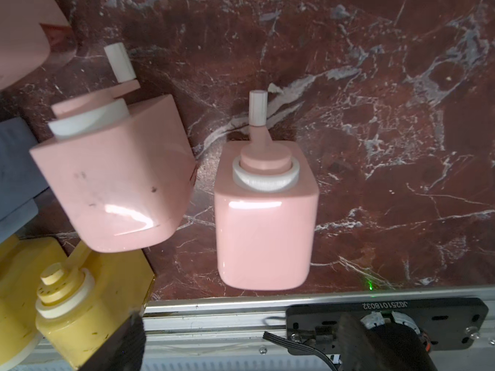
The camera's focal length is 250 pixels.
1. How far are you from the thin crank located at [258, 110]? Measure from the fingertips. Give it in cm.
12 cm
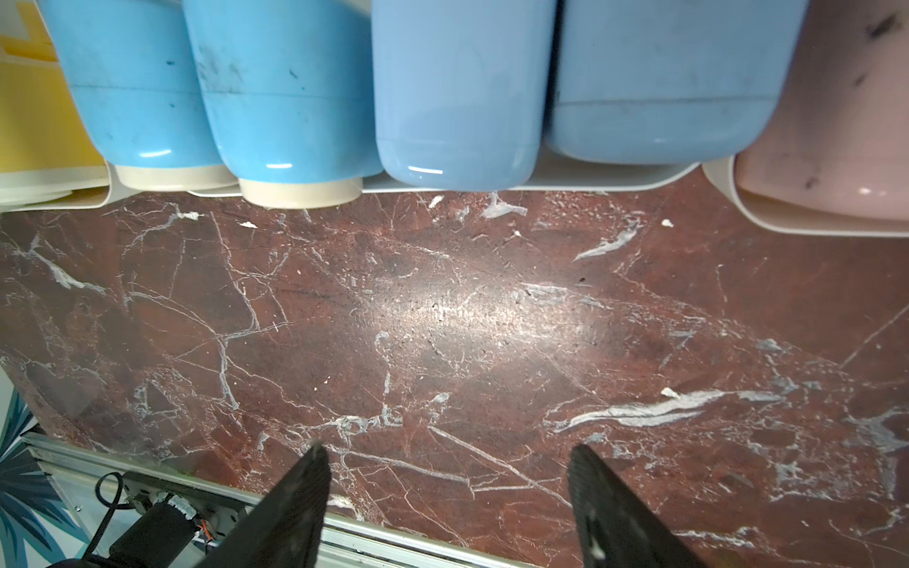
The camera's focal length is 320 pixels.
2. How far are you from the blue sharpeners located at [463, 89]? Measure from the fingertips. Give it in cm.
10 cm
